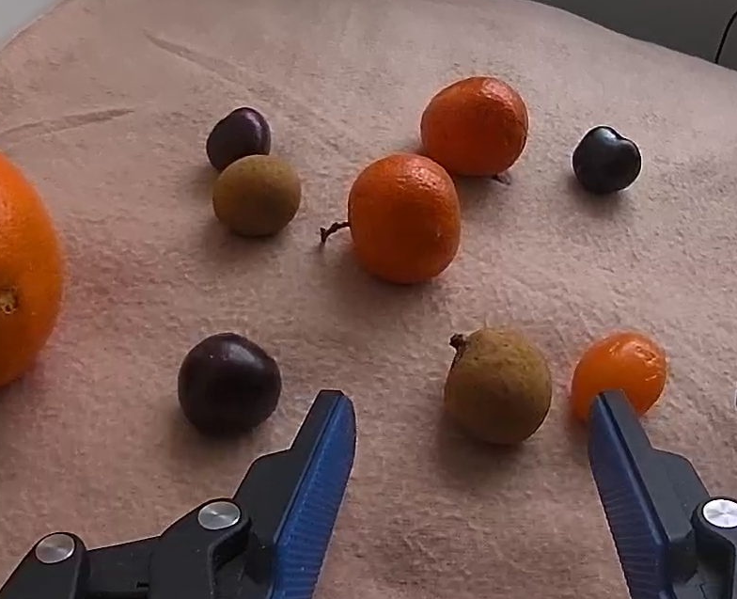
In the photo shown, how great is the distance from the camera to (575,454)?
0.454 feet

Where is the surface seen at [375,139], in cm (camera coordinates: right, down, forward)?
(0.2, -6.1, 21.6)

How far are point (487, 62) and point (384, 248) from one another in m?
0.162

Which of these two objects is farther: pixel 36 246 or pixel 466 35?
pixel 466 35

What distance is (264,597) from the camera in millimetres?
72

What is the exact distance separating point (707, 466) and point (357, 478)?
0.096m

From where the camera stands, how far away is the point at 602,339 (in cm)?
14.7

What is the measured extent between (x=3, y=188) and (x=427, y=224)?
4.34 inches

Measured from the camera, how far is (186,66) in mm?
234

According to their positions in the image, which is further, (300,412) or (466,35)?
(466,35)

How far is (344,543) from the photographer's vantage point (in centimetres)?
12.0

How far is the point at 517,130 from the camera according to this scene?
0.196 meters

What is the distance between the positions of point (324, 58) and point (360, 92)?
3.2 cm

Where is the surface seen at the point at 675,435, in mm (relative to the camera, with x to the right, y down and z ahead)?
(84, 40, 143)

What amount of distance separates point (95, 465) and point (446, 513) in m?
0.083

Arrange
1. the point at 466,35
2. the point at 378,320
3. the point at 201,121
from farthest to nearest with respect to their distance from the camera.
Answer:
the point at 466,35
the point at 201,121
the point at 378,320

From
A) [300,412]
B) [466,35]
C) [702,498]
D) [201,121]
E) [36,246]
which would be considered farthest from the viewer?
[466,35]

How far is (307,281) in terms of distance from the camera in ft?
0.548

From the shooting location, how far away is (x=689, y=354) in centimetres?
16.2

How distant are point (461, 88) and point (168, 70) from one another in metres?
0.129

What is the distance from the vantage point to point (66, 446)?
0.124 m

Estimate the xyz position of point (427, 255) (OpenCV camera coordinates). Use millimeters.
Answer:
(16, -12, 158)

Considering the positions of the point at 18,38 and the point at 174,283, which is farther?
the point at 18,38
